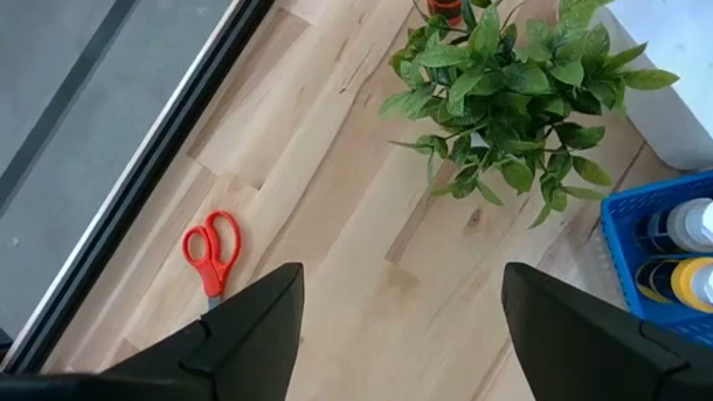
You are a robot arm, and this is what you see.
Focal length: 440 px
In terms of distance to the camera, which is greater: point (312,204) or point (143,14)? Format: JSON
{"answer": "point (143,14)"}

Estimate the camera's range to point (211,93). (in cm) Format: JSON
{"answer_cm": 43.9}

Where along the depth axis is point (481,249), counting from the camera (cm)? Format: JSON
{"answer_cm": 36.4}

